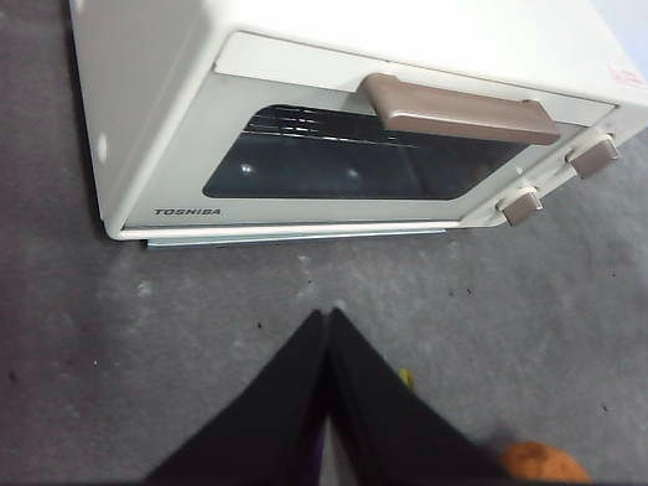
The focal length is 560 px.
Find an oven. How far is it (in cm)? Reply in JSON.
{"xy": [343, 40], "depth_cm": 24.0}
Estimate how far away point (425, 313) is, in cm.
46.7
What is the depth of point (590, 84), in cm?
35.8
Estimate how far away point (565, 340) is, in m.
0.543
